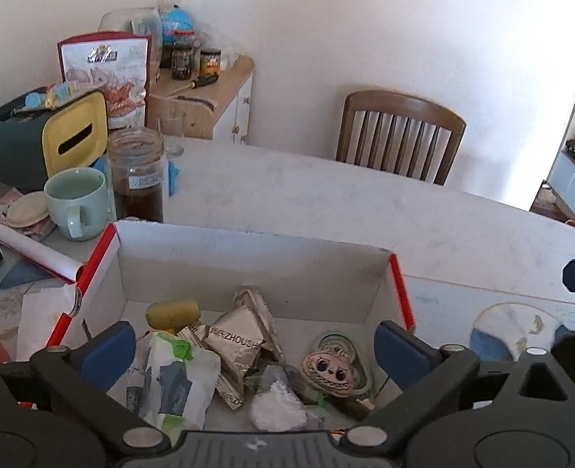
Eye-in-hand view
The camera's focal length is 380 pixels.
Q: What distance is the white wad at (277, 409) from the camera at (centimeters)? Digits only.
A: 28.7
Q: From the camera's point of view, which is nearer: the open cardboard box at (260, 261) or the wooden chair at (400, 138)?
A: open cardboard box
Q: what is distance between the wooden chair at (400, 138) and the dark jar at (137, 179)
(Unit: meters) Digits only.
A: 1.157
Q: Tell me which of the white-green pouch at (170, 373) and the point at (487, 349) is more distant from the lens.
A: point at (487, 349)
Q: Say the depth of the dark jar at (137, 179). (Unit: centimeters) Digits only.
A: 34.0
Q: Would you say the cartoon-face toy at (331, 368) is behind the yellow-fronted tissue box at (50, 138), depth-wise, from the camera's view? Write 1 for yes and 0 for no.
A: 0
